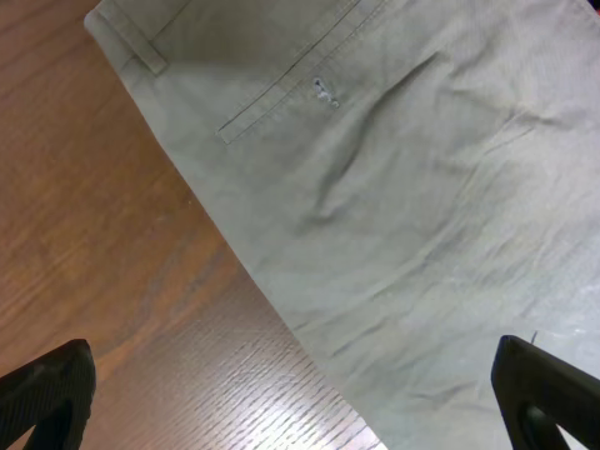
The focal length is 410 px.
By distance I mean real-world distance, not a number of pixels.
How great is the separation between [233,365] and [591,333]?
0.250 m

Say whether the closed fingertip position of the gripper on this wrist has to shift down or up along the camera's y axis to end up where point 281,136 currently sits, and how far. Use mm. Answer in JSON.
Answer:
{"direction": "up", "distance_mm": 89}

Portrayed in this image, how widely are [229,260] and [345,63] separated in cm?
15.2

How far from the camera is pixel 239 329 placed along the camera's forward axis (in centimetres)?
29.0

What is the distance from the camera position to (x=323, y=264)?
0.262 metres

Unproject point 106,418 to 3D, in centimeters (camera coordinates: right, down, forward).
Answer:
(-13.9, 13.9, 28.6)

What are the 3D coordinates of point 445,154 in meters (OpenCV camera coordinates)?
(0.090, -0.044, 0.253)

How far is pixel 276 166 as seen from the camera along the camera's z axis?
10.01 inches

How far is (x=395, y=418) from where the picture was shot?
0.932 feet

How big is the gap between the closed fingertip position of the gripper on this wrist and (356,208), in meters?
0.170

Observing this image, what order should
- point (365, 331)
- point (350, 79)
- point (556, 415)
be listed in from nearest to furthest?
point (556, 415) < point (350, 79) < point (365, 331)

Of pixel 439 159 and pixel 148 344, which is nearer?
pixel 439 159

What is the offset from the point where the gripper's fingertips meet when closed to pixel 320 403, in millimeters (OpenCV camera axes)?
(17, 95, 201)

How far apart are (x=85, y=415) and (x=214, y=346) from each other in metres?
0.203

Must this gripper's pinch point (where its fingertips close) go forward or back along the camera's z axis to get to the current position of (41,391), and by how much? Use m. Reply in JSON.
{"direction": "back", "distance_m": 0.019}

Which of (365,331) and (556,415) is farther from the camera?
(365,331)

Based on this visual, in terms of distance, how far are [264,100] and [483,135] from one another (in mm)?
138

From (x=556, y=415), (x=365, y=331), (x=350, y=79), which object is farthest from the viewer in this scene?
(x=365, y=331)

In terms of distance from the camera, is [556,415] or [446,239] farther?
[446,239]

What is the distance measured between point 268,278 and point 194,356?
0.270 feet

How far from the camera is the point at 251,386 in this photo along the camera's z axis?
292 millimetres

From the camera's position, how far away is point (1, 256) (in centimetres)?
27.7

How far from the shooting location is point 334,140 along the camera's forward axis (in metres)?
0.251

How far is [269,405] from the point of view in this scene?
0.963 feet

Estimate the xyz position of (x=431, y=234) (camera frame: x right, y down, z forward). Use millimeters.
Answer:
(83, 6, 258)

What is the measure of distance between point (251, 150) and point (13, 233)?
0.180 m

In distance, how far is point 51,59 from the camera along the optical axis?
0.275m
